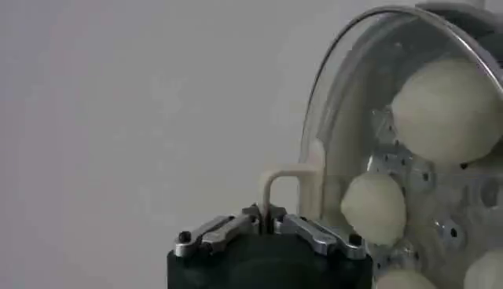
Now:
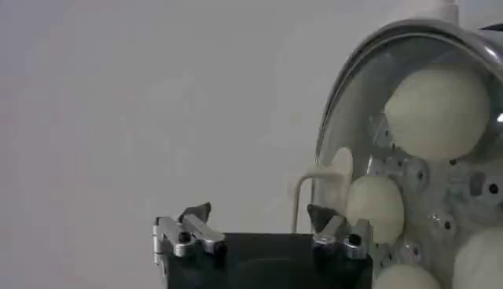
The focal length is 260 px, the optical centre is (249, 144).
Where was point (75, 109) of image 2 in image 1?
[59, 95]
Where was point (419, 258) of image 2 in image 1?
[420, 265]
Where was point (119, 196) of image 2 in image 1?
[109, 186]
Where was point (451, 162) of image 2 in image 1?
[462, 166]
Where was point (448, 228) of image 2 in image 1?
[454, 235]
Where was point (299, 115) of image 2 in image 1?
[297, 103]
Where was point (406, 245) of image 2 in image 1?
[406, 248]
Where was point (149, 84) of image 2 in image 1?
[138, 69]
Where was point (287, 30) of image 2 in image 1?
[285, 10]
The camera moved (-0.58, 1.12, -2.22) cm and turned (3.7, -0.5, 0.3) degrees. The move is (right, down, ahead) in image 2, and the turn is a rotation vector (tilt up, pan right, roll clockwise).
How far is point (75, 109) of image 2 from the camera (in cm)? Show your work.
In image 1: (59, 95)
Lens distortion: small
With the camera's turn undone = (59, 95) rotated by (-3.7, 0.5, -0.3) degrees = (64, 113)
Disparity in x = 64 - 75 = -11 px
Pixels from centre = 64 - 249 = -185 px
Depth = (focal length * move right - pixels from centre * move ahead) / disparity = (260 * (-0.58) - (-185) * (-2.22)) / (-11) = (-150.8 - 410.7) / (-11) = -561.5 / (-11) = 51.0 cm
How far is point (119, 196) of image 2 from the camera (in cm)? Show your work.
In image 1: (109, 186)
Lens distortion: small
With the camera's turn undone = (109, 186) rotated by (-3.7, 0.5, -0.3) degrees = (110, 204)
Disparity in x = 110 - 119 = -9 px, too small to triangulate
Depth by eye ≈ 54.7 cm
